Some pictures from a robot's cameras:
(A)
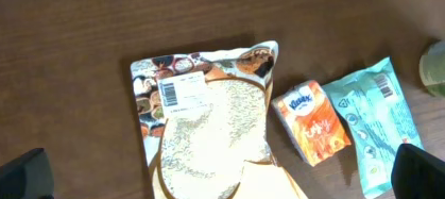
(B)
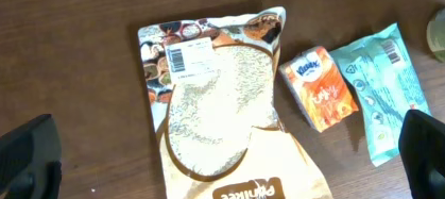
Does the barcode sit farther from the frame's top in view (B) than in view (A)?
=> no
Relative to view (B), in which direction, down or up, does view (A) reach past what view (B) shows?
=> up
